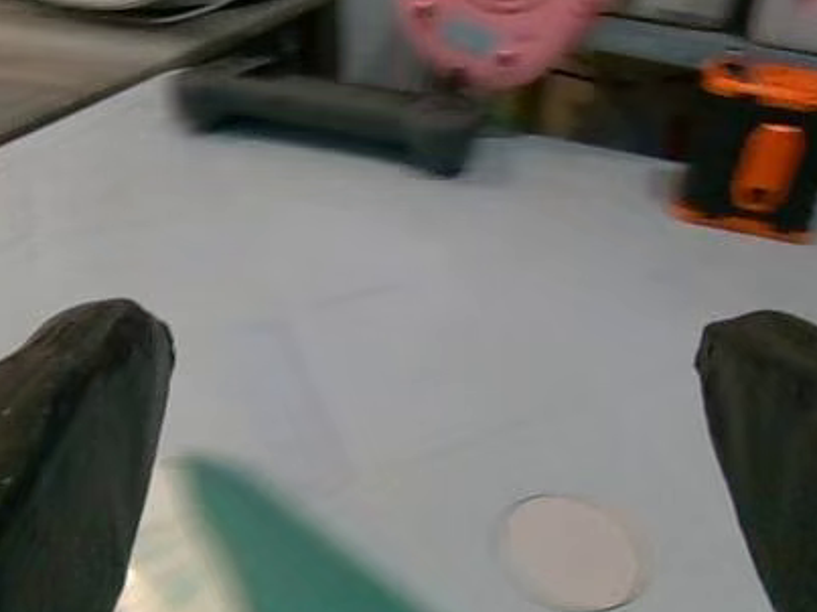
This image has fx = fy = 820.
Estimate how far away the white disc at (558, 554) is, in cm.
27.7
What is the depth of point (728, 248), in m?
0.465
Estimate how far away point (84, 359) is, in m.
0.076
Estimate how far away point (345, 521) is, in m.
0.275
